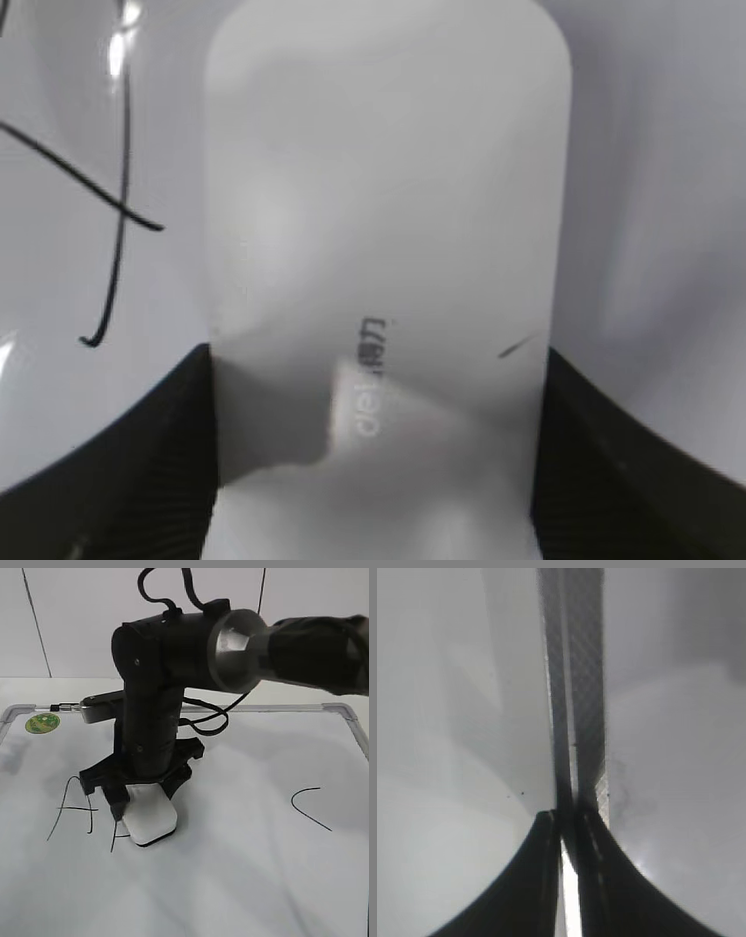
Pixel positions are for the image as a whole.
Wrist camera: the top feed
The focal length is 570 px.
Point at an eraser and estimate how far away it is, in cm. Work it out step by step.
Location: (378, 280)
Edges: (213, 279), (554, 281)
Apparent span = √((554 - 213)² + (281 - 279)²) = 341 px
Actual span ≈ 5.8 cm
Depth = focal length · actual span / apparent span = 570 · 5.8 / 341 = 9.7 cm
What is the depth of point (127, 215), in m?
0.132
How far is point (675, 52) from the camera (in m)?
0.112
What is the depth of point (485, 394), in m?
0.098
